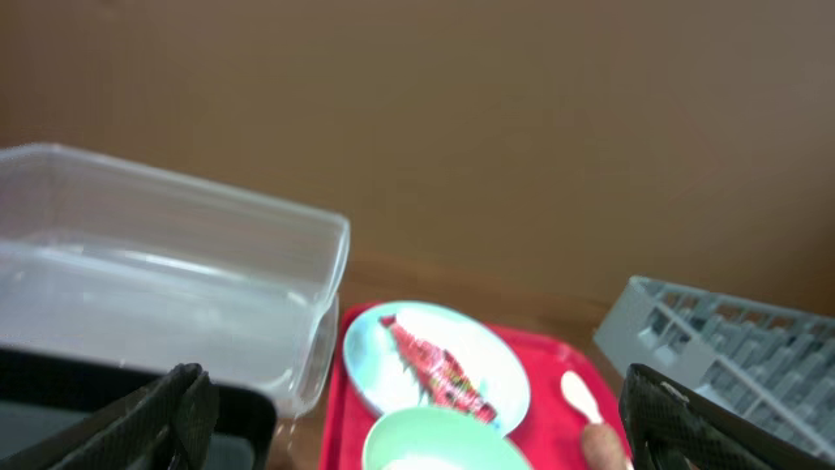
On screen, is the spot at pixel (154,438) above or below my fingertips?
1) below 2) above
1
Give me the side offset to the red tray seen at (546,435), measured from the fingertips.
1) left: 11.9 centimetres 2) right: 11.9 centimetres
2
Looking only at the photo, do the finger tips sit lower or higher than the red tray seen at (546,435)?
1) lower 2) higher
2
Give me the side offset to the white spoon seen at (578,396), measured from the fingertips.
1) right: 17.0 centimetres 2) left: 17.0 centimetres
1
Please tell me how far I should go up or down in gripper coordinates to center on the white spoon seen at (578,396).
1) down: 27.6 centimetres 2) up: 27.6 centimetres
1
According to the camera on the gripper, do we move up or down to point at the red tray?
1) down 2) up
1
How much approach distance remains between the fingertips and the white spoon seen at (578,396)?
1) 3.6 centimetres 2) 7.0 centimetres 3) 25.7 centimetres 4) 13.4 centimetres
3
